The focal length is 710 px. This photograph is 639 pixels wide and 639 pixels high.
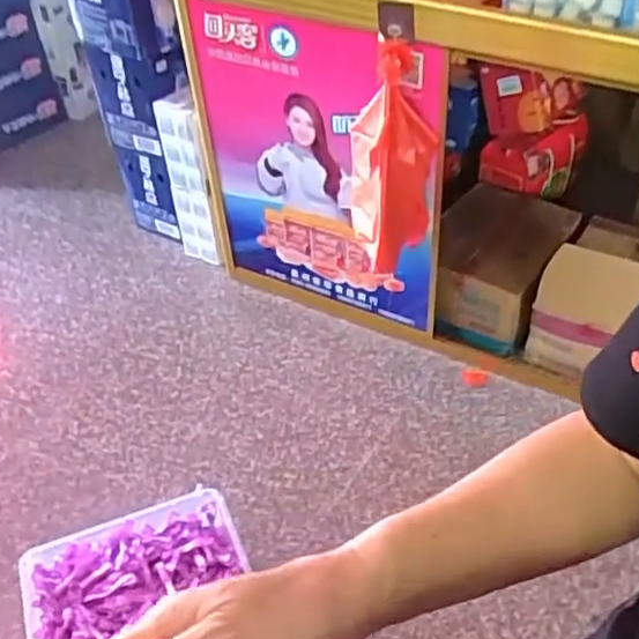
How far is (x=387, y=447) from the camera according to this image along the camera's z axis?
141.8 cm

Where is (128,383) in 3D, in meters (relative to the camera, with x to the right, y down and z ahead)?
(-0.423, 0.146, 1.655)

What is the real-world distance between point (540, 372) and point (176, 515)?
2.763ft

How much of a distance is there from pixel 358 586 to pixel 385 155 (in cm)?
102.1

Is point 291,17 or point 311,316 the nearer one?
point 291,17

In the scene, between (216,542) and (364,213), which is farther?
(364,213)

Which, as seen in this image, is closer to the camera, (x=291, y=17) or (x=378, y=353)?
(x=291, y=17)

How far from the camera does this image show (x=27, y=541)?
1.323 metres

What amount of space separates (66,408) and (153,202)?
77.3 cm

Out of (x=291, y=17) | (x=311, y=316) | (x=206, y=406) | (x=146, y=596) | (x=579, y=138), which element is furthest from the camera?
(x=579, y=138)

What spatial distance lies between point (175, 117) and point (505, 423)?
43.27 inches

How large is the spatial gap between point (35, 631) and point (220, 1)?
46.97 inches

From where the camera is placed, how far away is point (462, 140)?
6.802ft

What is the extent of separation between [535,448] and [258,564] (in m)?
0.933

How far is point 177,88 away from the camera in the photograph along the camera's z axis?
1.844 metres

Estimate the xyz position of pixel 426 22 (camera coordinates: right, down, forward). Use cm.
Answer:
(18.3, -49.5, 122.9)

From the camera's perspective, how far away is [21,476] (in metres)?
1.458

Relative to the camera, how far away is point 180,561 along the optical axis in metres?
1.088

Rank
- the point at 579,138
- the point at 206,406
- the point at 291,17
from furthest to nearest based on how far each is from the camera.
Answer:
the point at 579,138 → the point at 206,406 → the point at 291,17

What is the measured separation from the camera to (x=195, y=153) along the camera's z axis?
1842 mm

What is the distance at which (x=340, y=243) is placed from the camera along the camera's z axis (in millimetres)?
1621

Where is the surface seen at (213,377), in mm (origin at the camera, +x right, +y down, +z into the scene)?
(-236, 133, 1647)

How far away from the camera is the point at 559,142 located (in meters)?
1.998
